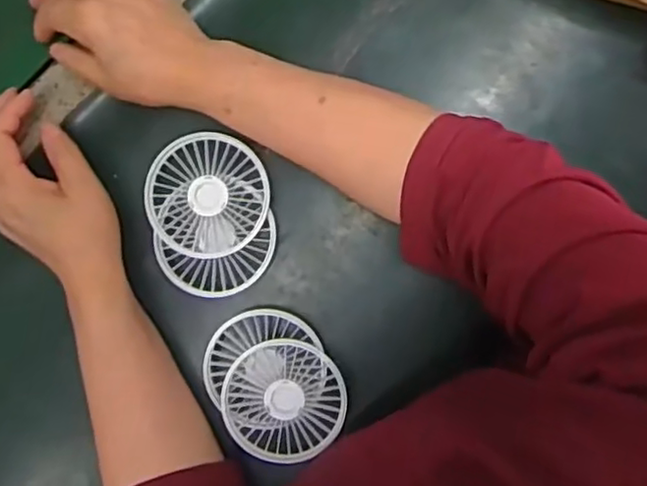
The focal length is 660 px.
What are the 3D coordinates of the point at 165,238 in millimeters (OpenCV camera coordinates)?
(-115, -3, 484)

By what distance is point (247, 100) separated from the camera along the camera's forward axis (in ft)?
1.444

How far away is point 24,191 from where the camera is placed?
438 mm

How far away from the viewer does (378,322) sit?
498mm

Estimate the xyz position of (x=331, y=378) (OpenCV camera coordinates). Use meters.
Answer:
(0.006, 0.099, 0.484)

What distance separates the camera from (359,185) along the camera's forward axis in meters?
0.452

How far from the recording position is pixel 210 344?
1.587ft

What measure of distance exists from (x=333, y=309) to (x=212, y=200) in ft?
0.398

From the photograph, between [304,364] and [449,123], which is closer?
[449,123]

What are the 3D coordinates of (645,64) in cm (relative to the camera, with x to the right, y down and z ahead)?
(22.7, -12.6, 46.8)

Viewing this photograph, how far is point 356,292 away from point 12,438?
0.305 metres

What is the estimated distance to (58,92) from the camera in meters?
0.496

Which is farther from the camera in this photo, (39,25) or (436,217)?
(39,25)

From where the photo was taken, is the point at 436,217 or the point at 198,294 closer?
the point at 436,217

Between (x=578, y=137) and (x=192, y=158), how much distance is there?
0.927ft

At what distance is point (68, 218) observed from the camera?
17.40 inches

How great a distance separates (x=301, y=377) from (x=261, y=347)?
0.036 meters

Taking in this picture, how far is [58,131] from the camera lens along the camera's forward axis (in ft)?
1.540

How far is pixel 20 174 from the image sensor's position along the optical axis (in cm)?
44.2

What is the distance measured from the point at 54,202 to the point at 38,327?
13.7 centimetres

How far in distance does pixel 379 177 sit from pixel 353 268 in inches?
3.10
